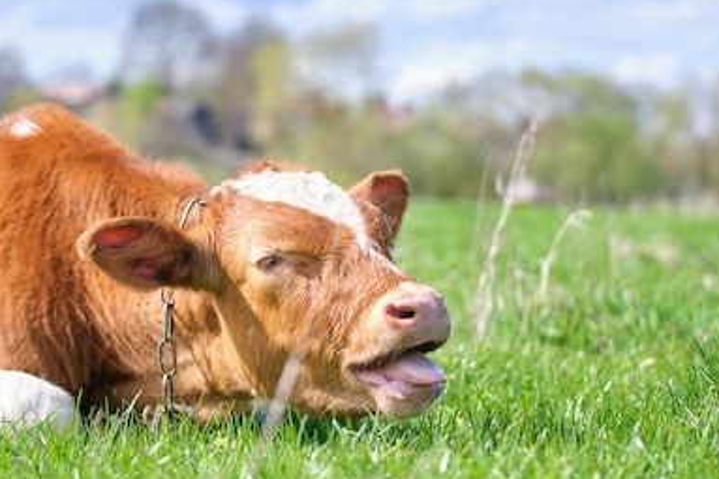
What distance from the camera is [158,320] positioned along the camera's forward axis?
5.33 metres

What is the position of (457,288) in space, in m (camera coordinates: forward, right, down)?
(9.19, 0.77, 0.39)

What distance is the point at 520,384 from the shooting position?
18.8 feet

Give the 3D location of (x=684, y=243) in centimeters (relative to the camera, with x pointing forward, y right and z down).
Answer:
(1401, 389, 4)

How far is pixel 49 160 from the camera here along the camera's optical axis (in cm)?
586

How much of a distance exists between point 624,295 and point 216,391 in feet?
12.3

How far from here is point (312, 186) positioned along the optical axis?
5030 millimetres

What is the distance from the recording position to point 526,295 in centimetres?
797

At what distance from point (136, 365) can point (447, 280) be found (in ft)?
14.6

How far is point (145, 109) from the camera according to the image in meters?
61.9

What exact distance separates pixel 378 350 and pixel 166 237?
3.42 ft

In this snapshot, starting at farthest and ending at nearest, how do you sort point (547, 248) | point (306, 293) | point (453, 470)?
point (547, 248), point (306, 293), point (453, 470)

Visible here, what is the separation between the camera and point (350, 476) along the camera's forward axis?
3.83 metres

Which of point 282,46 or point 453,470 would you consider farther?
point 282,46

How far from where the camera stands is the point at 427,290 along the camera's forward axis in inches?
180

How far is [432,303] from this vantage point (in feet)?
14.7

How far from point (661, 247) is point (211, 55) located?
221 feet

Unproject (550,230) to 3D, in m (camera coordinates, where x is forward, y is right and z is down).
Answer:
(15.98, 2.63, -0.13)

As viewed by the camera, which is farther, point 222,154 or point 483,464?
point 222,154

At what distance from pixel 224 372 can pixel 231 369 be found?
0.19 ft

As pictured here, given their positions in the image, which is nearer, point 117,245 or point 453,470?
point 453,470

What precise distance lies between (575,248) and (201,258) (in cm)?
708

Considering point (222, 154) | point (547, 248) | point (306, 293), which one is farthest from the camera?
point (222, 154)
